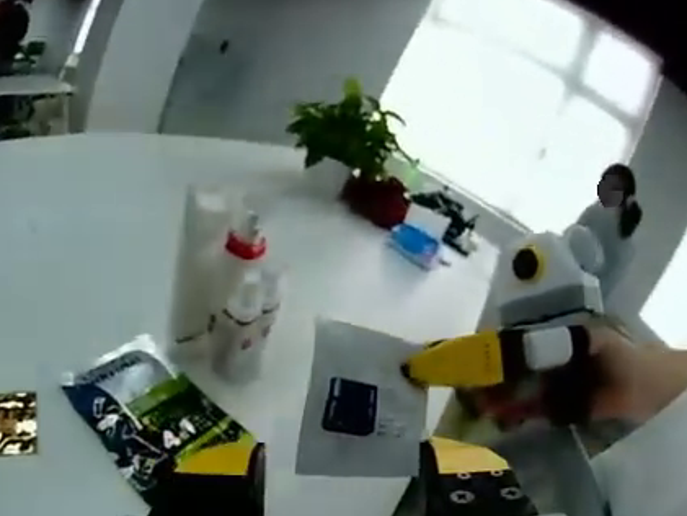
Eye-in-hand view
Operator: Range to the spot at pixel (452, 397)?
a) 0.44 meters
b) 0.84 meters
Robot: a
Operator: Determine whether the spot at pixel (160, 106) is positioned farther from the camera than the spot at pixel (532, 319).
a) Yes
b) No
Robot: a
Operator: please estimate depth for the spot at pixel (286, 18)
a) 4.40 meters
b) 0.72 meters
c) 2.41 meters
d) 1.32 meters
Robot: c
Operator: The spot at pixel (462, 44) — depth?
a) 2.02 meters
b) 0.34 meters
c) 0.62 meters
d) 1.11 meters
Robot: a
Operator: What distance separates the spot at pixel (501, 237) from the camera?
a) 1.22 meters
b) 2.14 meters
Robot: b
